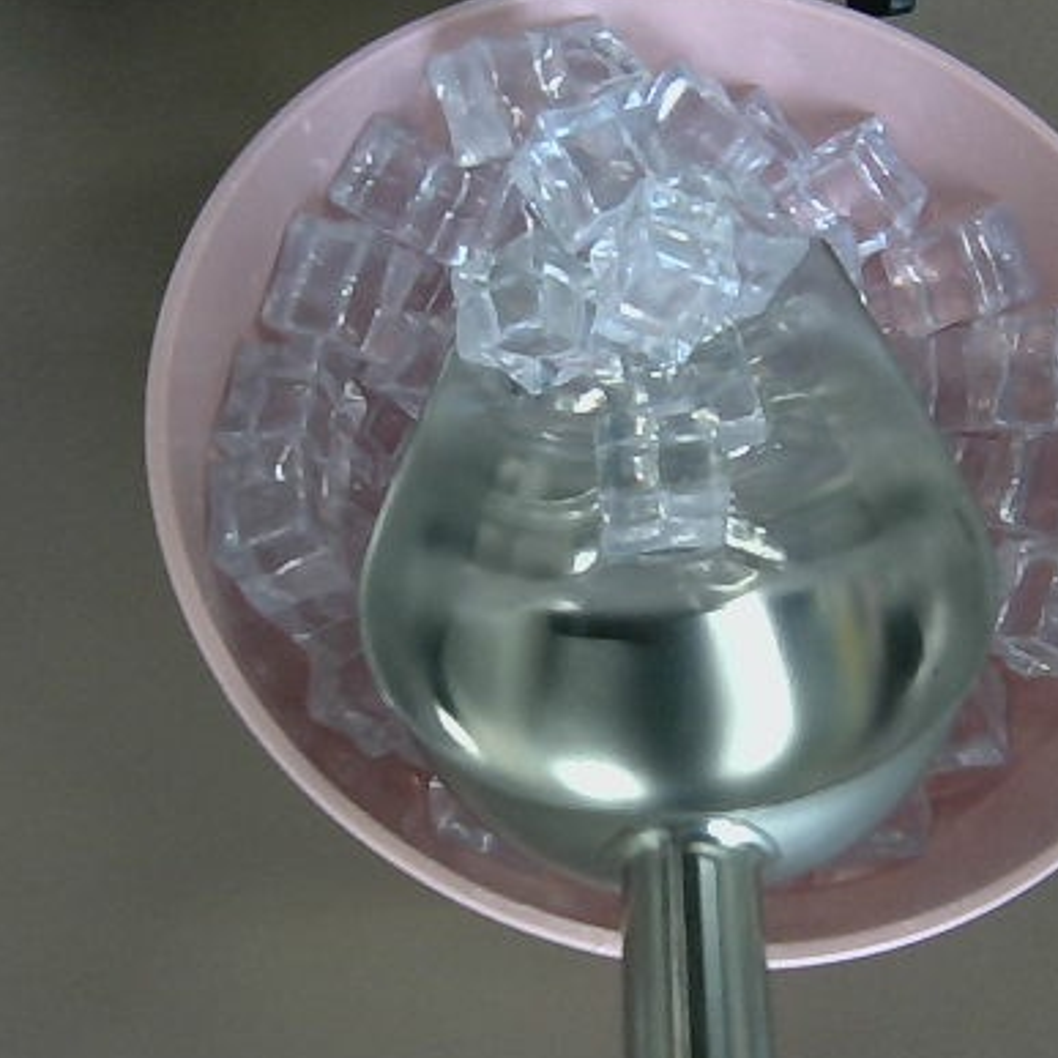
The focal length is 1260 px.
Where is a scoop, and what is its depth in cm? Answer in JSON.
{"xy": [684, 731], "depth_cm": 14.5}
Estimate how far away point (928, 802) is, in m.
0.240
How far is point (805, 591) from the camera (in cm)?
15.0
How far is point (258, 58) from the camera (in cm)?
36.2
